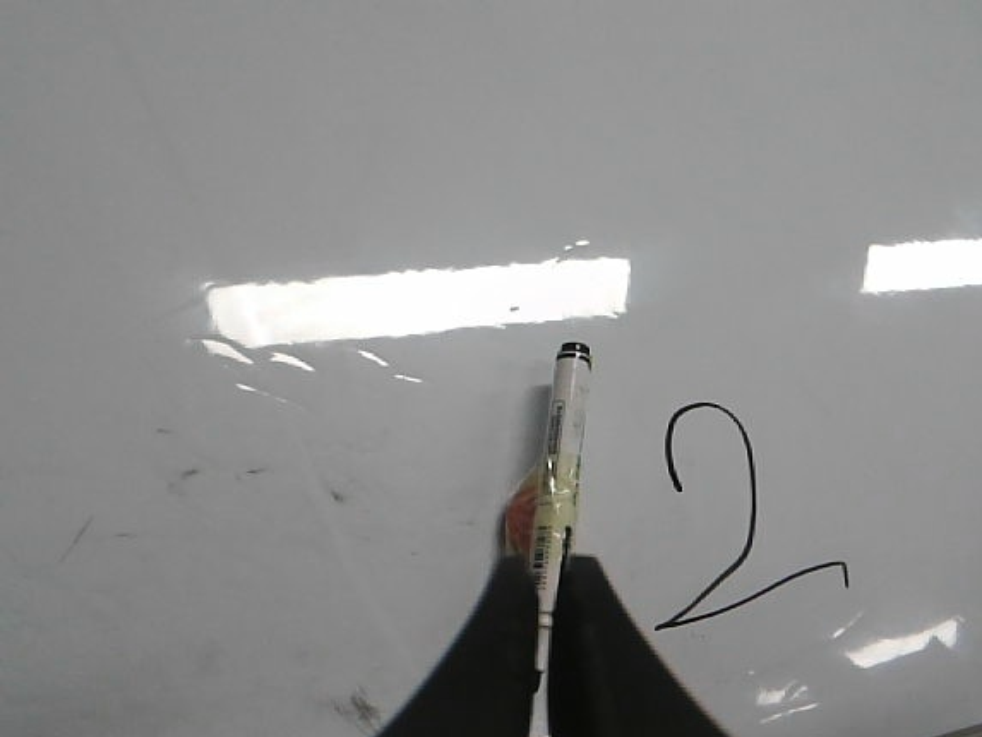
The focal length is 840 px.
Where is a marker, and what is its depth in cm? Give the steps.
Pixel: (557, 496)
Opposite edges: (536, 510), (577, 515)
Apparent size = sqrt((577 - 536)^2 + (515 - 510)^2) = 41 px
True size: about 1.7 cm
Distance = focal length * true size / apparent size = 840 * 1.7 / 41 = 34.8 cm
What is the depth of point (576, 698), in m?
0.086
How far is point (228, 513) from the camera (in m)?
0.295
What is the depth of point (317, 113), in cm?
37.8
